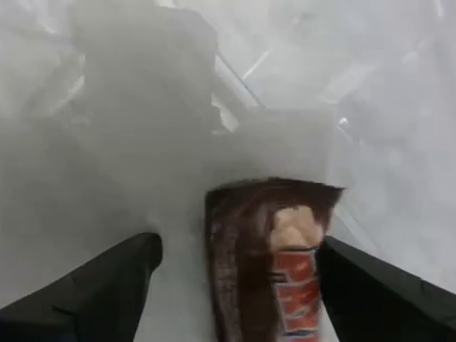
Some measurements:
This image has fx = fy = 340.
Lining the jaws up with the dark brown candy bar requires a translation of 0.3 inches right and 0.2 inches down.
